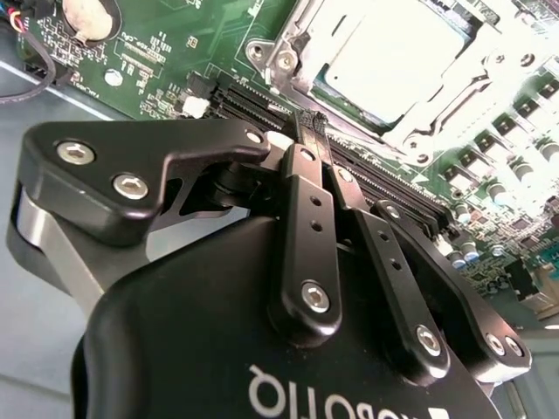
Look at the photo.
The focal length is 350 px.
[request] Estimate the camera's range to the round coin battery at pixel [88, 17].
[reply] 0.141 m
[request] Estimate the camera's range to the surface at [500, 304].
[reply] 0.224 m
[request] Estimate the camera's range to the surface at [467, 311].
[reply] 0.098 m
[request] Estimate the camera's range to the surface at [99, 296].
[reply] 0.065 m
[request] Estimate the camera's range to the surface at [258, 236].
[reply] 0.087 m
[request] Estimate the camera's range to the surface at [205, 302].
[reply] 0.065 m
